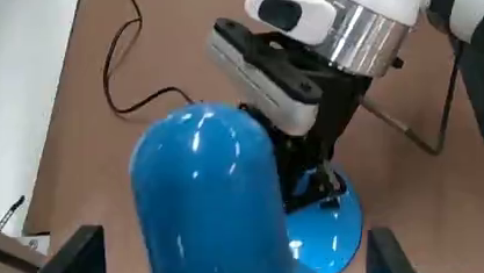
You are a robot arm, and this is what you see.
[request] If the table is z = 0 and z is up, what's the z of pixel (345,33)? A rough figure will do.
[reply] Measured up from the table, pixel (345,33) is at 0.21m.
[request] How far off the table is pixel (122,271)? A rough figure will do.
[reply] Pixel (122,271) is 0.00m above the table.
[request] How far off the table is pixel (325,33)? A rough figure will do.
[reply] Pixel (325,33) is 0.21m above the table.
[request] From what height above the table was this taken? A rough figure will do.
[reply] The lens's height over the table is 0.47m.
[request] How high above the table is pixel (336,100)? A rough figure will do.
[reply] Measured up from the table, pixel (336,100) is at 0.18m.
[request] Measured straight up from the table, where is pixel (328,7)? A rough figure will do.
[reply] Pixel (328,7) is 0.23m above the table.
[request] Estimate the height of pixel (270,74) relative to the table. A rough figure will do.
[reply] Measured up from the table, pixel (270,74) is at 0.23m.
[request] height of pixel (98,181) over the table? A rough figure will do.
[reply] Pixel (98,181) is 0.00m above the table.
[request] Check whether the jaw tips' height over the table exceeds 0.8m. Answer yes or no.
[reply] no
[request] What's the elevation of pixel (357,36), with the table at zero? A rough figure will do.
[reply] Relative to the table, the height of pixel (357,36) is 0.21m.
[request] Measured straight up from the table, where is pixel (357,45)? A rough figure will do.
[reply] Relative to the table, the height of pixel (357,45) is 0.21m.
